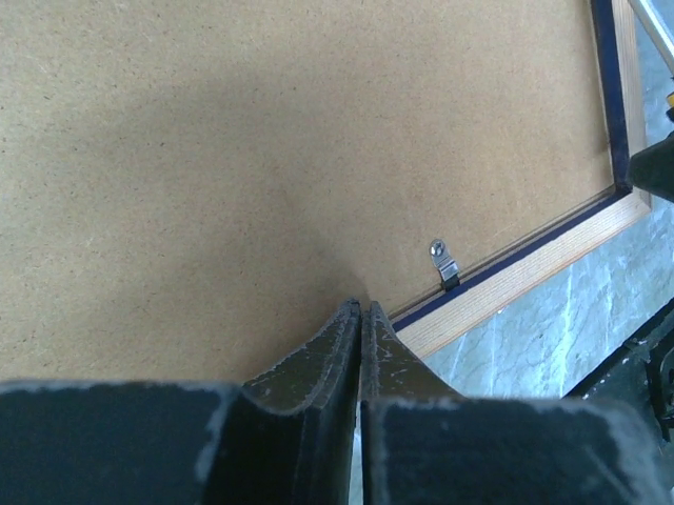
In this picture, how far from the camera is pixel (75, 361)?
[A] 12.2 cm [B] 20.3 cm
[A]
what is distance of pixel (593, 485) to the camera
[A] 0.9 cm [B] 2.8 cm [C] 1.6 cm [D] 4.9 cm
[B]
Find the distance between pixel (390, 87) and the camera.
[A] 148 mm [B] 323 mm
[A]
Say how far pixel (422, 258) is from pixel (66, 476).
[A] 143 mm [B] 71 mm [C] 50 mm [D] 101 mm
[A]
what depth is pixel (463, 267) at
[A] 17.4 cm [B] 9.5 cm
[A]
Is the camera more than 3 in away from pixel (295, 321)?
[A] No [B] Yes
[B]
